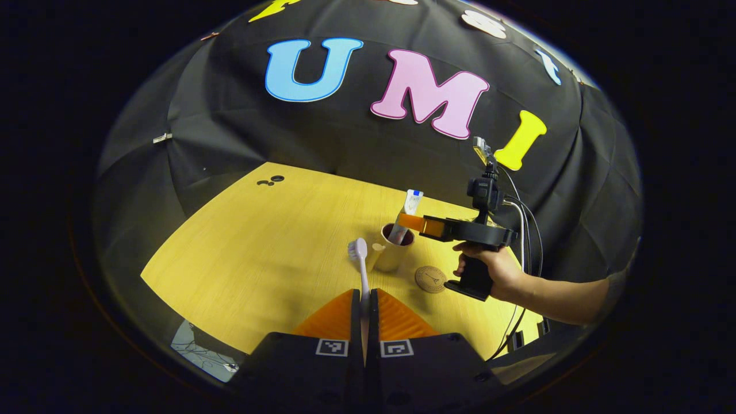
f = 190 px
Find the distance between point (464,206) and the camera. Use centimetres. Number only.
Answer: 76.3
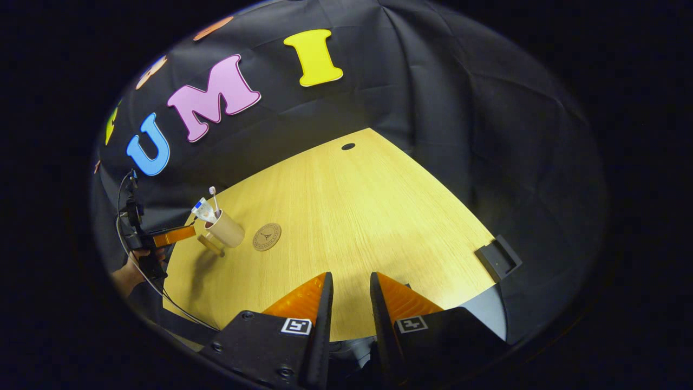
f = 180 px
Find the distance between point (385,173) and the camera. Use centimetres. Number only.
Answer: 41.3
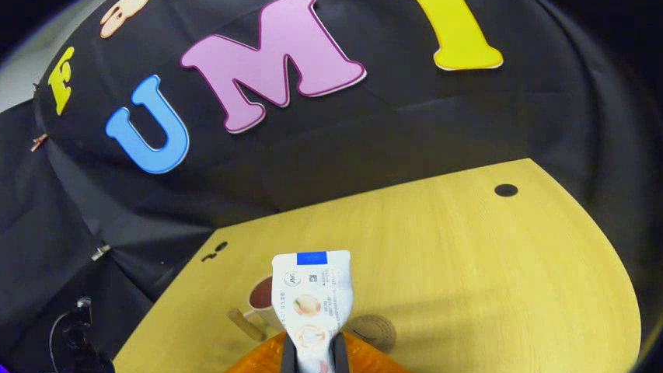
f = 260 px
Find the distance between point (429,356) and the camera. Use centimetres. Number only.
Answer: 21.5
